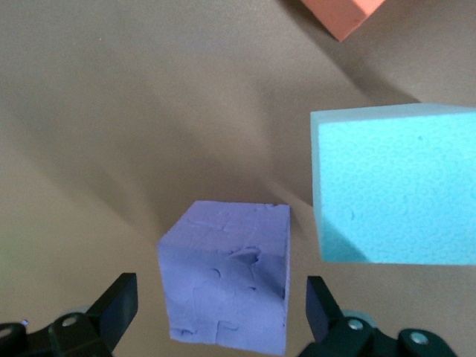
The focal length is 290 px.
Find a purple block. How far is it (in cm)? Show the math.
Pixel: (230, 276)
Opposite edges: (160, 273), (288, 280)
Apparent size = sqrt((288 - 160)**2 + (280 - 273)**2) = 128 px
Actual size ~ 6.1 cm
Distance from the camera = focal length * actual size / apparent size = 290 * 6.1 / 128 = 13.8 cm
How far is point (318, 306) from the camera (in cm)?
12.5
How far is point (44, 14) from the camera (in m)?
0.174
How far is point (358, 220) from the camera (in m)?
0.112
